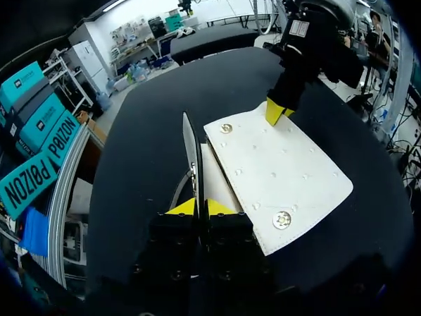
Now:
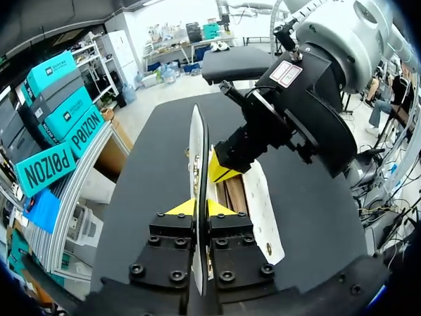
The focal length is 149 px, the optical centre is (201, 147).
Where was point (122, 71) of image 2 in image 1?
[93, 80]
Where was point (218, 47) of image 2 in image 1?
[184, 32]
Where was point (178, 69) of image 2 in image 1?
[148, 66]
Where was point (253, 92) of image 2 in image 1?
moved
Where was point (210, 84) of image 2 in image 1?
[181, 65]
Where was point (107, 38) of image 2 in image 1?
[72, 51]
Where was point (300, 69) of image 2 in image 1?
moved
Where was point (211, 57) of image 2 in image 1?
[178, 41]
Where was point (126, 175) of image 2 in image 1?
[104, 164]
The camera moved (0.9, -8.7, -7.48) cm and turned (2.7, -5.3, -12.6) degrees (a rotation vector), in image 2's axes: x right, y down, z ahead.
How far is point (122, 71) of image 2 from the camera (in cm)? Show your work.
Match in image 1: (93, 80)
Lens distortion: too large to triangulate
Depth by eye ≈ 325.9 cm
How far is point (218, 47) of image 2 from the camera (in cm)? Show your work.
Match in image 1: (184, 32)
Lens distortion: too large to triangulate
Depth by eye ≈ 166.8 cm
